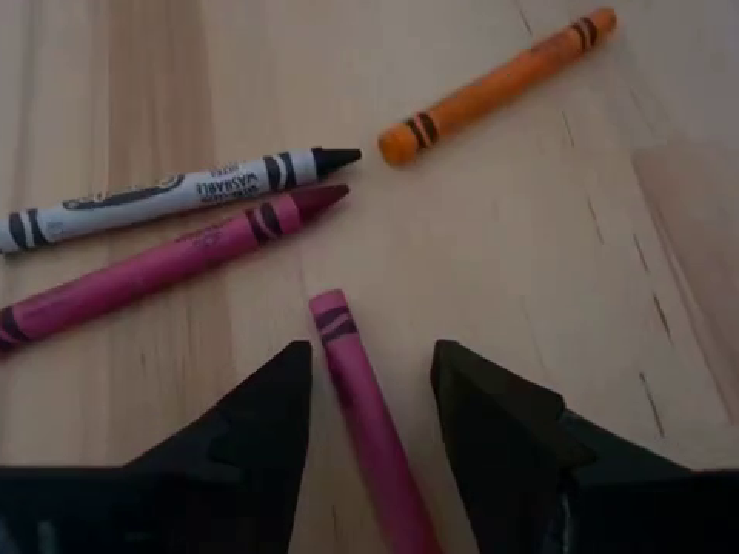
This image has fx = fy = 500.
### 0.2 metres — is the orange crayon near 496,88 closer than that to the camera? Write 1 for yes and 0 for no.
1

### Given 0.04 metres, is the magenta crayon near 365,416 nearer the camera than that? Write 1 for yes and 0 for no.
0

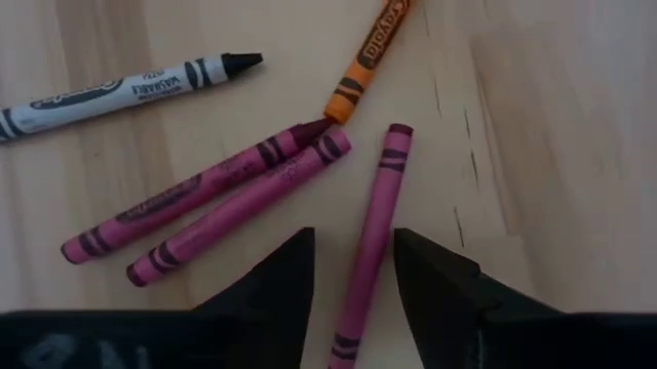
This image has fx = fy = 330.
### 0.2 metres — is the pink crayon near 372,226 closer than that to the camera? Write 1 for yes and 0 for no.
1

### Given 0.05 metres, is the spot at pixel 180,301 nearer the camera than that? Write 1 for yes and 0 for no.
0

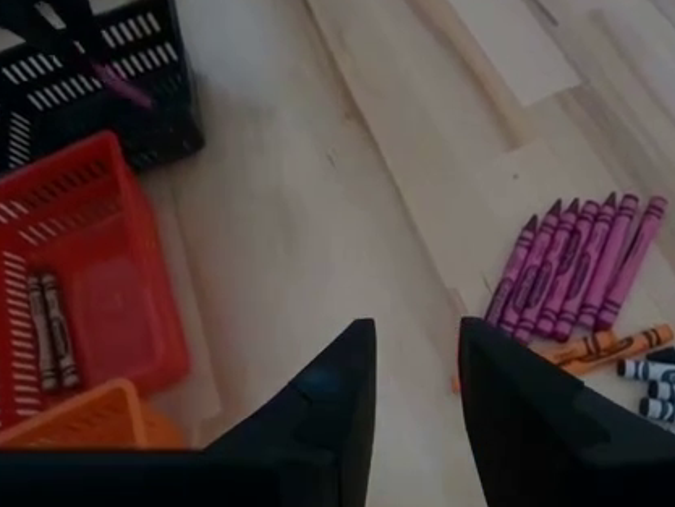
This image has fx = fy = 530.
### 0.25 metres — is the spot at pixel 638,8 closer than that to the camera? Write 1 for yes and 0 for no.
0

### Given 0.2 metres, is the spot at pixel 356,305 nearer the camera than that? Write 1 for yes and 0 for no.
0

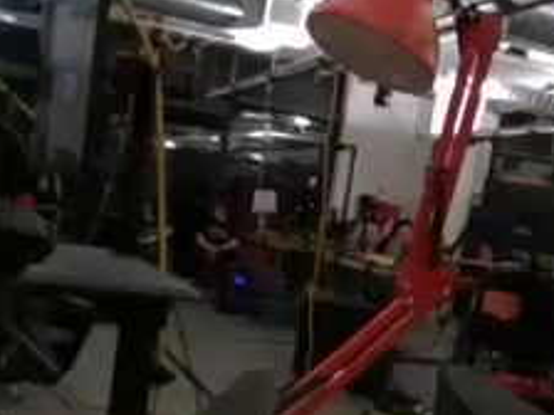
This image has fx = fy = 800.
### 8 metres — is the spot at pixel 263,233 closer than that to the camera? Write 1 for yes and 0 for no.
1

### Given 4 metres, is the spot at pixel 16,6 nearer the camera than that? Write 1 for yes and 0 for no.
1

